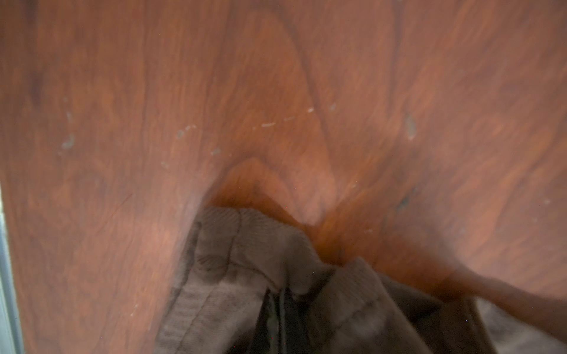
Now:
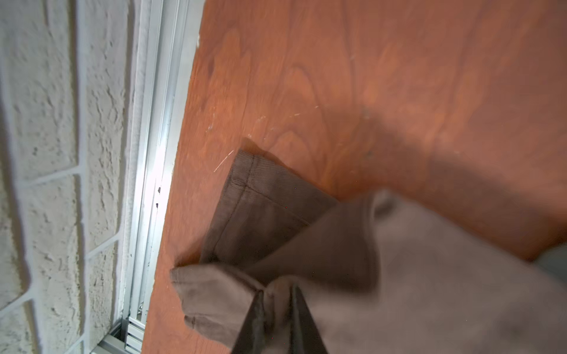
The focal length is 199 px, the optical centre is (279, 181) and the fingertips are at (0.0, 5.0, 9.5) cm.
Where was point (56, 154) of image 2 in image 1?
out of view
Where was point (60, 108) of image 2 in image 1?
out of view
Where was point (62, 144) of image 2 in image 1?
out of view
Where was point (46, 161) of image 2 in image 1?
out of view
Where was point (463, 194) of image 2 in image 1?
[535, 262]
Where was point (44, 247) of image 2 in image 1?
out of view
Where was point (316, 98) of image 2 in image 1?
[310, 91]
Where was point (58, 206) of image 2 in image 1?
out of view
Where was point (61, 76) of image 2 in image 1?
out of view
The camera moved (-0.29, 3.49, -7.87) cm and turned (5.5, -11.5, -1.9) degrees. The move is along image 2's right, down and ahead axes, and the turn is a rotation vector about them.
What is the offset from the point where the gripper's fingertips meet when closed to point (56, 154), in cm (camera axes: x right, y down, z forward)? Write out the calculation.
Match in image 1: out of view, so can't triangulate
Depth by eye ≈ 16.4 cm
Right of the camera ≈ -18.5 cm
Down from the camera ≈ -2.1 cm
Offset = (right, down, depth) − fingertips = (-18.5, -2.1, 16.4) − (0.0, 5.0, 9.5) = (-18.5, -7.1, 6.9) cm
If I closed now, would that point be between the fingertips? no
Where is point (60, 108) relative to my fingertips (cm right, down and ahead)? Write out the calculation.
Match in image 1: out of view, so can't triangulate
Depth by eye ≈ 15.4 cm
Right of the camera ≈ -17.0 cm
Down from the camera ≈ -5.4 cm
Offset = (right, down, depth) − fingertips = (-17.0, -5.4, 15.4) − (0.0, 5.0, 9.5) = (-17.0, -10.4, 5.9) cm
If I closed now, would that point be between the fingertips? no
